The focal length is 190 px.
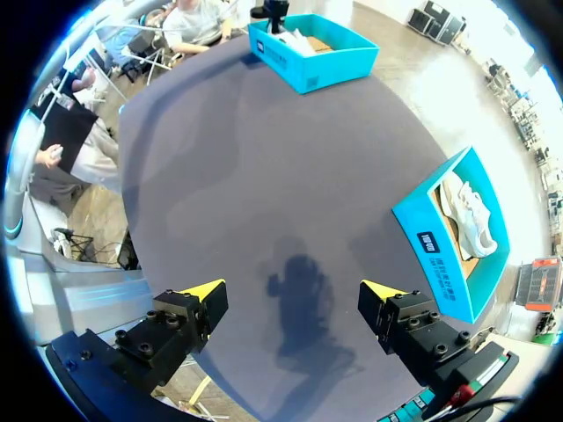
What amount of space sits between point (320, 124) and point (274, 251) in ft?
1.123

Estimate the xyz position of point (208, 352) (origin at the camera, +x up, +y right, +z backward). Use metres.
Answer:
(-0.346, -0.219, -0.338)

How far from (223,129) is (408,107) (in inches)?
24.18

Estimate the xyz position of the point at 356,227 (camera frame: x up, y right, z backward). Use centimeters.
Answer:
(-2.5, 14.1, -40.1)

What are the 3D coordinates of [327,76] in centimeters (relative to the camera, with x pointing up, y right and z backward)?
(41.2, 9.9, -42.3)

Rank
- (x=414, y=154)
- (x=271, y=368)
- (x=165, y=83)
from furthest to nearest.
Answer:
(x=165, y=83) > (x=414, y=154) > (x=271, y=368)

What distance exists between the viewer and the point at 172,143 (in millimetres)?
431

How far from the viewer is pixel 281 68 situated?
17.04 inches

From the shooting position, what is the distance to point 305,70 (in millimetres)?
370

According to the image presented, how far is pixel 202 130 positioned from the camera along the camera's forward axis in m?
0.438

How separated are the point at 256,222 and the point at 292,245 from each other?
9.3cm

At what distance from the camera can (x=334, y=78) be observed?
44.8 centimetres

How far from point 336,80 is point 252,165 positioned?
38.8 cm

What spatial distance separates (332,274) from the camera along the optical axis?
0.382m

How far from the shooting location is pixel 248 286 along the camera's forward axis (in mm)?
374

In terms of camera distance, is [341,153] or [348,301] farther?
[341,153]

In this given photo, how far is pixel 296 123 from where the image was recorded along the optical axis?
44.4 centimetres

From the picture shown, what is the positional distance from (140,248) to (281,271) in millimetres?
401

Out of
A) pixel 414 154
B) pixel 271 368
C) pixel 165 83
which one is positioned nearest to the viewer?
pixel 271 368

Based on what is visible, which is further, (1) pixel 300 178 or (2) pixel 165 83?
(2) pixel 165 83

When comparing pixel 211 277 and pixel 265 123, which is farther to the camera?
pixel 265 123

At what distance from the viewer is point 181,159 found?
423 millimetres

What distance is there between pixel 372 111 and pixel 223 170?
461 mm
